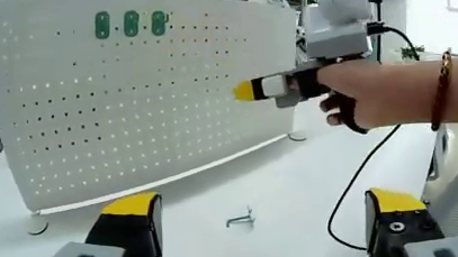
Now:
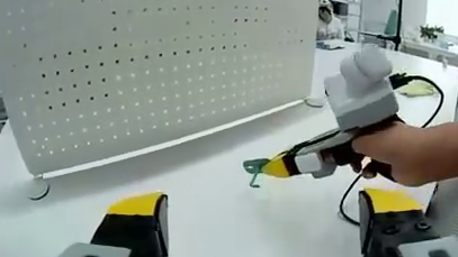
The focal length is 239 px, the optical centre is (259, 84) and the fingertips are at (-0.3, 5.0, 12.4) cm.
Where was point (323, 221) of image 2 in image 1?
[315, 246]
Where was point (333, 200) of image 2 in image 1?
[322, 225]
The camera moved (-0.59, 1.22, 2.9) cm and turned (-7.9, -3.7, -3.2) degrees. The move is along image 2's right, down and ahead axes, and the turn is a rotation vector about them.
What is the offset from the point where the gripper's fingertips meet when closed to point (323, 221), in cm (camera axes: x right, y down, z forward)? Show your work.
Match in image 1: (315, 246)
Lens distortion: too large to triangulate
Depth by eye ≈ 27.3 cm
Right of the camera ≈ 8.6 cm
Down from the camera ≈ 18.5 cm
Offset = (right, down, depth) − fingertips = (8.6, 18.5, 27.3) − (-0.3, 5.0, 12.4) = (8.9, 13.5, 14.9) cm
Between the fingers? no
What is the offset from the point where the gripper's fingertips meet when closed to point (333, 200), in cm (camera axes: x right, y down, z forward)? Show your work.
Match in image 1: (322, 225)
Lens distortion: too large to triangulate
Depth by eye ≈ 31.1 cm
Right of the camera ≈ 11.0 cm
Down from the camera ≈ 17.3 cm
Offset = (right, down, depth) − fingertips = (11.0, 17.3, 31.1) − (-0.3, 5.0, 12.4) = (11.3, 12.3, 18.7) cm
Between the fingers? no
